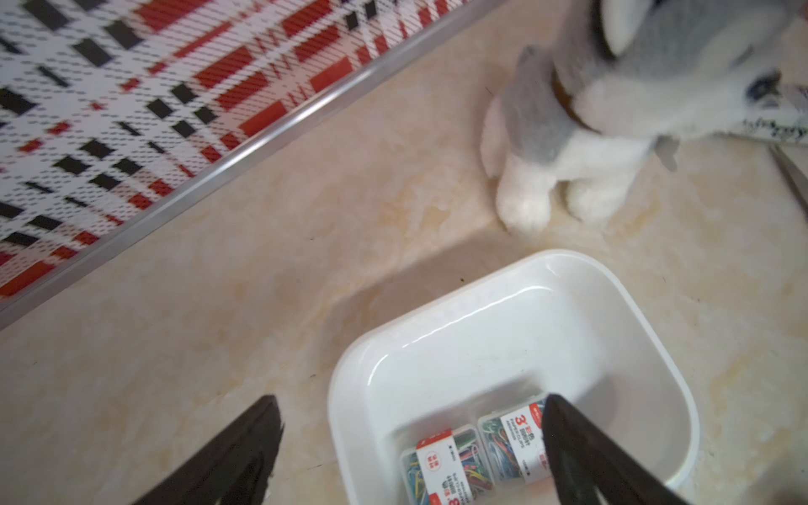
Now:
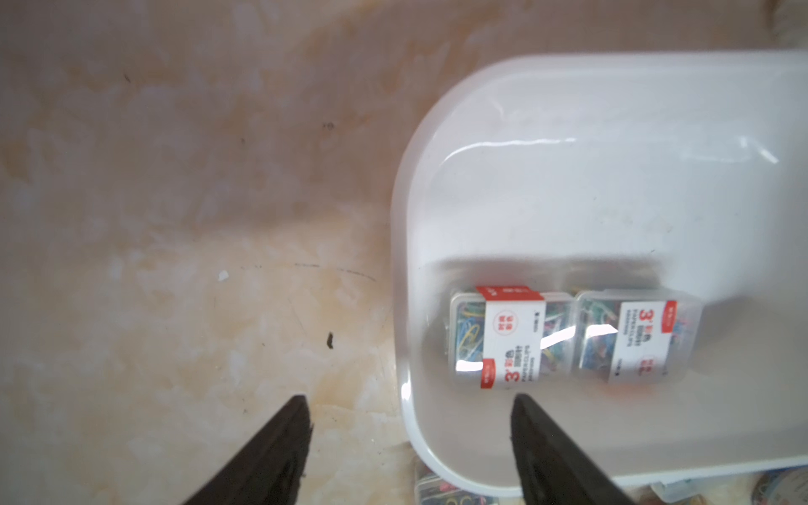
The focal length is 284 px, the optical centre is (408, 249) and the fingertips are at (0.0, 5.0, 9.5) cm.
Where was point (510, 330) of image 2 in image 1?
[438, 466]
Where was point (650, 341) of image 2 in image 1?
[535, 438]
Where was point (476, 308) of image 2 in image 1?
[414, 457]
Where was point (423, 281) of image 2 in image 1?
[384, 451]
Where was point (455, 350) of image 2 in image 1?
[413, 496]
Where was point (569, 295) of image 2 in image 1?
[472, 424]
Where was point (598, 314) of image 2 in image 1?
[496, 431]
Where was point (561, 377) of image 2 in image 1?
[495, 492]
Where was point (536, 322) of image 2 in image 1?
[452, 453]
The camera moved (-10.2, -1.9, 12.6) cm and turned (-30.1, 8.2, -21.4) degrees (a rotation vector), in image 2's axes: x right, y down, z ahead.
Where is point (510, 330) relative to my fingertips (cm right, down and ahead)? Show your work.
In image 1: (438, 466)
Lens distortion: small
Without the rotation = (438, 466) rotated by (30.1, -8.2, 21.4) degrees = (354, 279)
Parallax in x = 354 - 510 = -156 px
Pixels from centre = 354 - 408 = -54 px
Depth = (focal length * move right - pixels from centre * move ahead) / parallax = (284 * (-10.2) - (-54) * 12.6) / (-156) = (-2896.8 - (-680.4)) / (-156) = -2216.4 / (-156) = 14.2 cm
Right of the camera ≈ 5.1 cm
Down from the camera ≈ 3.8 cm
From the fingertips = (right, down, depth) - fingertips = (5.1, 3.8, 14.2) - (0.0, 5.0, 9.5) = (5.1, -1.2, 4.7) cm
Between the fingers? no
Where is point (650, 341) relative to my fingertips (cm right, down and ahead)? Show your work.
In image 1: (535, 438)
Lens distortion: small
Without the rotation = (535, 438) rotated by (30.1, -8.2, 21.4) degrees = (435, 284)
Parallax in x = 435 - 650 = -215 px
Pixels from centre = 435 - 408 = 27 px
Depth = (focal length * move right - pixels from centre * move ahead) / parallax = (284 * (-10.2) - 27 * 12.6) / (-215) = (-2896.8 - 340.2) / (-215) = -3237 / (-215) = 15.1 cm
Right of the camera ≈ 12.9 cm
Down from the camera ≈ 4.6 cm
From the fingertips = (right, down, depth) - fingertips = (12.9, 4.6, 15.1) - (0.0, 5.0, 9.5) = (12.9, -0.4, 5.6) cm
Between the fingers? no
